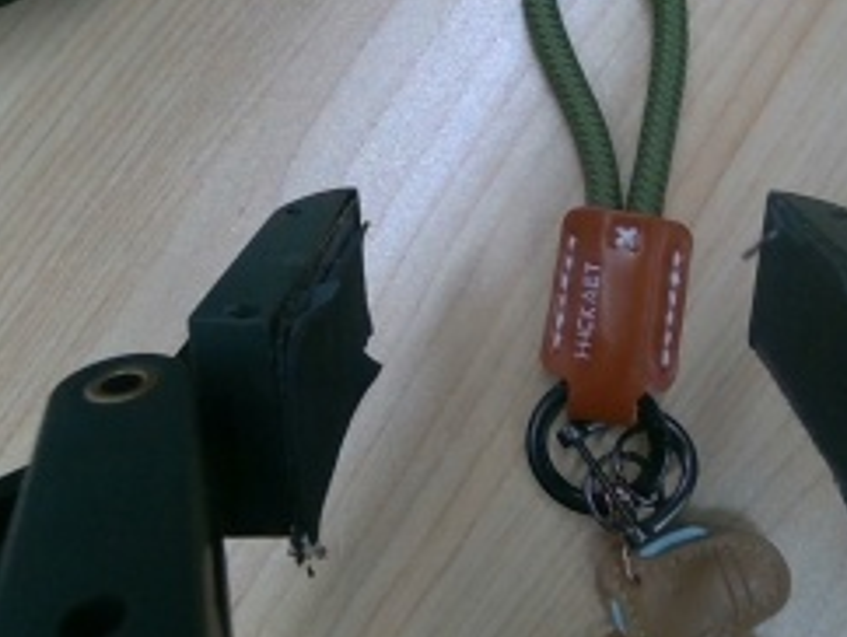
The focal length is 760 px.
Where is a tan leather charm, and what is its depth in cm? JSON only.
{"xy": [691, 593], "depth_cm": 14.6}
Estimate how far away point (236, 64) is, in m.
0.16
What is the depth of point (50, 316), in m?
0.16
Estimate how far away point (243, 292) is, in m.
0.08
